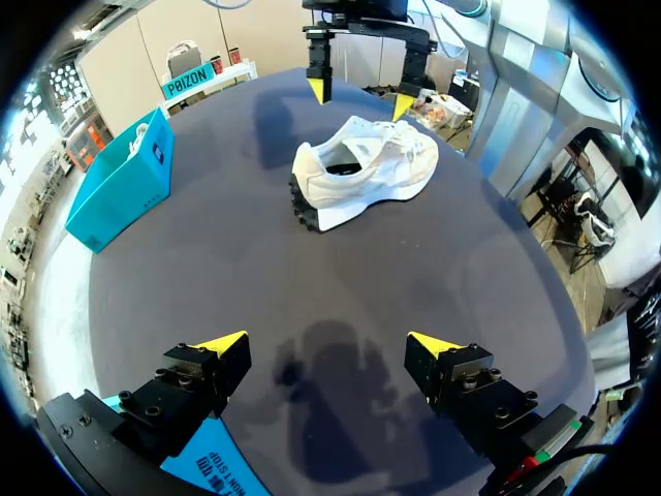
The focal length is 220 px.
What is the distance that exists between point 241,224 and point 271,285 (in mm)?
123

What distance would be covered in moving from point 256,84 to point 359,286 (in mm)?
934

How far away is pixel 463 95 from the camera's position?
159.4cm

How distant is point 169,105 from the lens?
103.2 cm

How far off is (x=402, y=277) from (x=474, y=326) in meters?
0.132

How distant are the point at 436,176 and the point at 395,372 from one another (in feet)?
1.168

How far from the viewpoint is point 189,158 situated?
0.449 meters

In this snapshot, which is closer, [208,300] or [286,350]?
[286,350]

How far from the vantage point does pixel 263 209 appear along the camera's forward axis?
34.9 centimetres

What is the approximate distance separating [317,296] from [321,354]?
3.00 inches

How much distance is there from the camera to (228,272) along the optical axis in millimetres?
298

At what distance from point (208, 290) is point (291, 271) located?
132mm

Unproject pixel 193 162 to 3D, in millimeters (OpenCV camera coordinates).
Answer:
(-338, -226, 437)

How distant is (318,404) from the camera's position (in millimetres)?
215

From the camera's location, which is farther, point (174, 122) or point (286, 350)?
point (174, 122)

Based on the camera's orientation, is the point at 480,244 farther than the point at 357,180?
Yes

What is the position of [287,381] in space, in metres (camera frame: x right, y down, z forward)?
(-0.050, 0.156, 0.229)

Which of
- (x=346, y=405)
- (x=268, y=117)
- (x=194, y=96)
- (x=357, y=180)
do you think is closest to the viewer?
(x=346, y=405)

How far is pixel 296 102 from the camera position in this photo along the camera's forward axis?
1.788 feet

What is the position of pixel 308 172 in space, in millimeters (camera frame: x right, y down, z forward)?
(-24, -96, 247)

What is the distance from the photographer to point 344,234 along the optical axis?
1.050 ft

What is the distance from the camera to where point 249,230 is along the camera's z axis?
331 mm

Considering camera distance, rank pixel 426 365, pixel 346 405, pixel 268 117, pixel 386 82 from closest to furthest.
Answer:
pixel 426 365
pixel 346 405
pixel 268 117
pixel 386 82
